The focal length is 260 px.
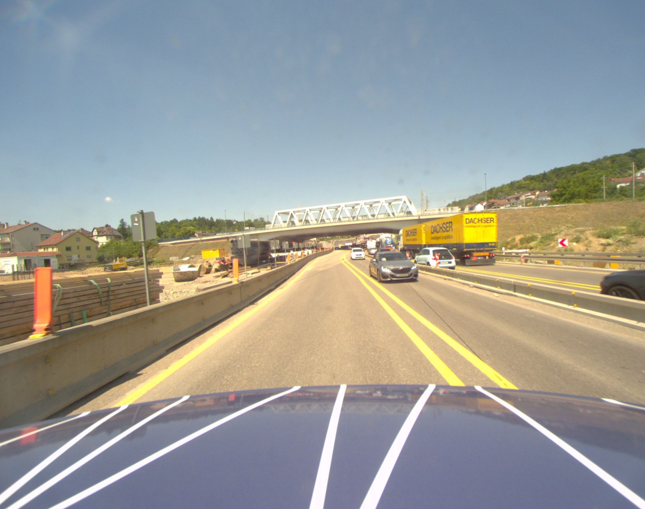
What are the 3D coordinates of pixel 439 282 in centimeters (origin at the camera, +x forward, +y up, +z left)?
(1154, -129, -540)

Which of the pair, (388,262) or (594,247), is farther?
(594,247)

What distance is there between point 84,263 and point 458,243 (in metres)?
106

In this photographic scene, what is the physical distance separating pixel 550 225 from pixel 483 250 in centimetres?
3744

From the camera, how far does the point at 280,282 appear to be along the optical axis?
13.9 metres

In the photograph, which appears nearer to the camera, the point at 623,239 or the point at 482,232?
the point at 482,232

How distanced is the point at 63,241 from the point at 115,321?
102 meters

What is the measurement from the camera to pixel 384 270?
1251cm

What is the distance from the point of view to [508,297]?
7.35 metres

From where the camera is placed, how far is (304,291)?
11682 mm

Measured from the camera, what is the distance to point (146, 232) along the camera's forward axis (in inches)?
194

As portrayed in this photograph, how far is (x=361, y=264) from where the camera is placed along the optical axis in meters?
26.5

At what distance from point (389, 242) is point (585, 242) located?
29.2 meters

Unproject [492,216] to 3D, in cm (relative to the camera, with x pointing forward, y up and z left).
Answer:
(1753, 269, -1211)

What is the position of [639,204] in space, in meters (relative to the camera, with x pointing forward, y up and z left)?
(39.26, 8.35, -53.19)

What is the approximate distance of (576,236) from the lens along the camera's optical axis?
27019 millimetres

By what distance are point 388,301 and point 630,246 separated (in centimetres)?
3231

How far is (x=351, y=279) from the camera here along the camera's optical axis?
15.0m

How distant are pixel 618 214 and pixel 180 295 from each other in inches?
2434

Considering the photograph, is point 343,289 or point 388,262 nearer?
point 343,289

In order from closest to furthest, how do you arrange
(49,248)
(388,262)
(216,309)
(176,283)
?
1. (216,309)
2. (388,262)
3. (176,283)
4. (49,248)

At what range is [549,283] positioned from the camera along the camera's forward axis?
9.84 m

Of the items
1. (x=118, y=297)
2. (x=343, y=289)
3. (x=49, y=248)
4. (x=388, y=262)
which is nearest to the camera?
(x=118, y=297)
